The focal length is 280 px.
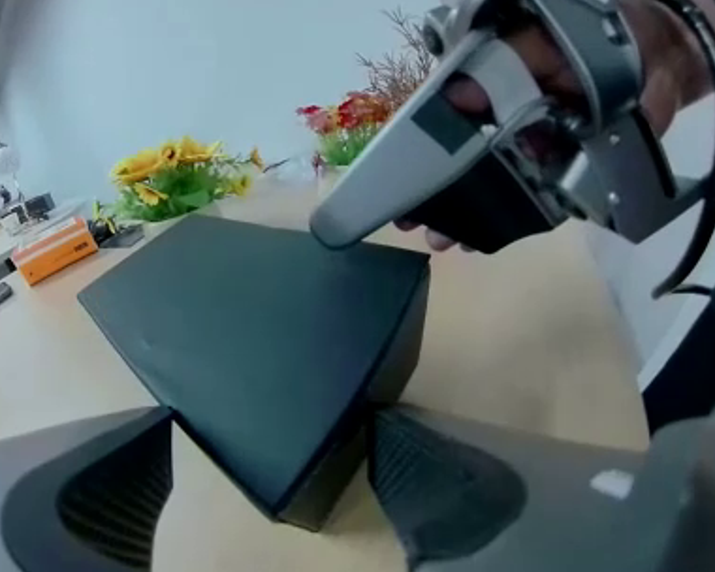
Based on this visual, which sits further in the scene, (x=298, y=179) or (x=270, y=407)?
(x=298, y=179)

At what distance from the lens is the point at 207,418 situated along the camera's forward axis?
80 millimetres

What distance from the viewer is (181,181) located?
0.948ft

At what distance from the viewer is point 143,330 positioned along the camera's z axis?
0.094 meters

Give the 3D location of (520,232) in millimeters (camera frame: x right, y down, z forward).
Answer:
(89, -27, 152)

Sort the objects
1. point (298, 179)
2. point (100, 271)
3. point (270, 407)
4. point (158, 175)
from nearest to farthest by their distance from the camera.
1. point (270, 407)
2. point (158, 175)
3. point (100, 271)
4. point (298, 179)

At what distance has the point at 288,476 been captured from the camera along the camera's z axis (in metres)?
0.071

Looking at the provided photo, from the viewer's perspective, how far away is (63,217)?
712 mm

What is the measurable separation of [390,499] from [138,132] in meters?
1.775

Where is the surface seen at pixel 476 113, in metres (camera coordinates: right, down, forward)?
(0.046, -0.060, 0.093)

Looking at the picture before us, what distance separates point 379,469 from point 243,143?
1.163 meters

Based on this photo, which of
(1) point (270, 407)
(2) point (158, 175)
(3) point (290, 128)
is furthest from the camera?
(3) point (290, 128)

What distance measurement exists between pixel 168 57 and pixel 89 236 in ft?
3.342

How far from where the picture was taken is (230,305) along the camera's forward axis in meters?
0.104

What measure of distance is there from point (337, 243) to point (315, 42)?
905 mm

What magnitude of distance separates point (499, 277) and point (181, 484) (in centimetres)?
35.0

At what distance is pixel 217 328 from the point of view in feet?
0.323

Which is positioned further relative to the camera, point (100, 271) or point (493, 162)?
point (100, 271)

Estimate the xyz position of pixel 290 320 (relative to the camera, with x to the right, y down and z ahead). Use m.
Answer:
(-0.024, 0.013, 0.103)

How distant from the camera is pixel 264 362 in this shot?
0.307ft

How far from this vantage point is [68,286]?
0.309 metres

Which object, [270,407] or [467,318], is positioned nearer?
[270,407]

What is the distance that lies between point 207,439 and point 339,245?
0.089 m
